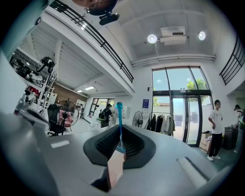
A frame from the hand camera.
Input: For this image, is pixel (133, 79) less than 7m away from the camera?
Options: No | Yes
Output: Yes
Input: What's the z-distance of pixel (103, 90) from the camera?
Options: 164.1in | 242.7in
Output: 164.1in
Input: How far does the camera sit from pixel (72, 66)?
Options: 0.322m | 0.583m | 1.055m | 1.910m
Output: 1.910m
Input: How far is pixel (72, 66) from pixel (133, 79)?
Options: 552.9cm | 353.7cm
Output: 353.7cm
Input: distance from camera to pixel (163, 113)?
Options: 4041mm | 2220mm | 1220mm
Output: 2220mm
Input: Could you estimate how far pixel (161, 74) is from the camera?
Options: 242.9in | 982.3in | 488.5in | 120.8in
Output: 120.8in
